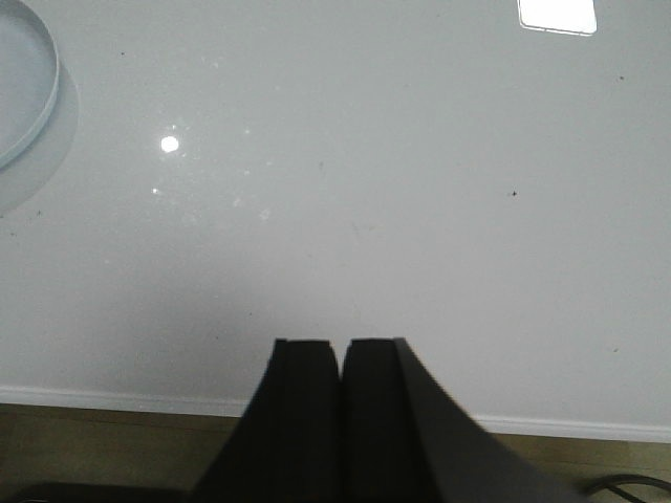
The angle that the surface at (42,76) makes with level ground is 2°.
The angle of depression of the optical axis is 69°.
